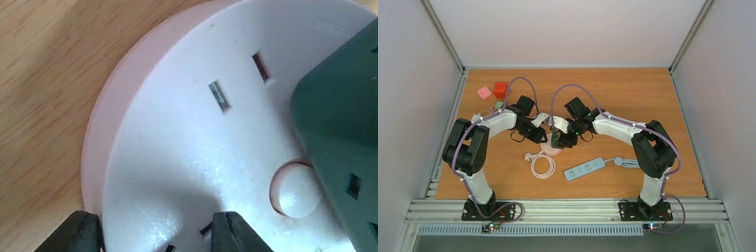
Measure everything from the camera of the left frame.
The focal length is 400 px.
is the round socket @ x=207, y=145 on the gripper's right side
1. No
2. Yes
2.
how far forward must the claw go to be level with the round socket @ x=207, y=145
0.6cm
